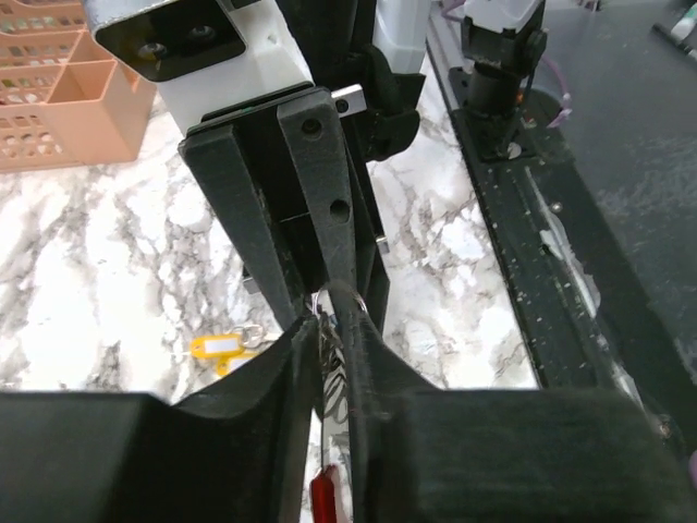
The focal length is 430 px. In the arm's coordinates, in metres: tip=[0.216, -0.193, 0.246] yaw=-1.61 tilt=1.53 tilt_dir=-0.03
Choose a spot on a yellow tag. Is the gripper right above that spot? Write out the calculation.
Yellow tag: pixel (207, 348)
Going straight down, the gripper lands at: (357, 470)
Error right in the picture ≈ -0.132 m
Error up in the picture ≈ 0.100 m
Picture right, in the arm's axes = (cos(yaw), sin(yaw)) = (cos(-1.61), sin(-1.61)) = (-0.039, -0.999)
Picture up, in the arm's axes = (-sin(yaw), cos(yaw)) = (0.999, -0.039)
Move = error right × picture right + error up × picture up = -0.132 × (-0.039, -0.999) + 0.100 × (0.999, -0.039) = (0.105, 0.128) m
Goal = tip + move = (0.216, -0.193) + (0.105, 0.128) = (0.321, -0.065) m
Distance to move = √(0.105² + 0.128²) = 0.166 m
Lined up (within 0.02 m)? 0.166 ≥ 0.02, so no
